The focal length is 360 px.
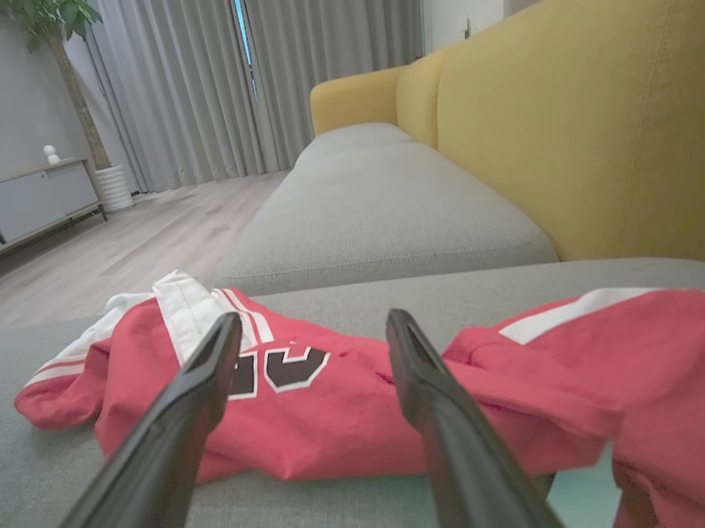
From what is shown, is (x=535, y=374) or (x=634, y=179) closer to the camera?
(x=535, y=374)

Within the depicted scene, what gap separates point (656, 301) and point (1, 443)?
0.440m

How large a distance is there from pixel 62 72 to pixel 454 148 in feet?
10.123

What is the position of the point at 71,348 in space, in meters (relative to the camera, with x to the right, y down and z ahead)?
(-0.227, 0.068, 0.263)

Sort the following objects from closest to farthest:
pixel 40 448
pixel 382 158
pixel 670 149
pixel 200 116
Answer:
pixel 40 448 < pixel 670 149 < pixel 382 158 < pixel 200 116

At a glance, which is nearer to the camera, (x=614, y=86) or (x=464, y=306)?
(x=464, y=306)

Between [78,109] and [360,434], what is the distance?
140.77 inches

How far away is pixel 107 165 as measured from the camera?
9.584ft

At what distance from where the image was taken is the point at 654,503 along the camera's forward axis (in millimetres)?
143

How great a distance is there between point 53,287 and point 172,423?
6.606 ft

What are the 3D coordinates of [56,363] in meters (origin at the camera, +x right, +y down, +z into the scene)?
(-0.227, 0.076, 0.246)

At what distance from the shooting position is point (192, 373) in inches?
3.08

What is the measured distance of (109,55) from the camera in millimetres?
3158

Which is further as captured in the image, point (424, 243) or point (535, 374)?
point (424, 243)

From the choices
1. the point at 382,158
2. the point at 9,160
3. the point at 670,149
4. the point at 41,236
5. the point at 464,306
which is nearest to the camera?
the point at 464,306

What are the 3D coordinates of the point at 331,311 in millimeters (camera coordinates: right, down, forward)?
(-20, 46, 348)

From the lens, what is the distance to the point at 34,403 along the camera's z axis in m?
0.216

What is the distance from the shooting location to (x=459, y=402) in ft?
0.243

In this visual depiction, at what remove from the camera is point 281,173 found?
135.02 inches

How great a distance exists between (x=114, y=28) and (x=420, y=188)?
3.765 metres

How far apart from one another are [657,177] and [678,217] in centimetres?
5.7

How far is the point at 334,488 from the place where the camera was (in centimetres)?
17.7

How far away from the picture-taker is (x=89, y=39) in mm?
3099
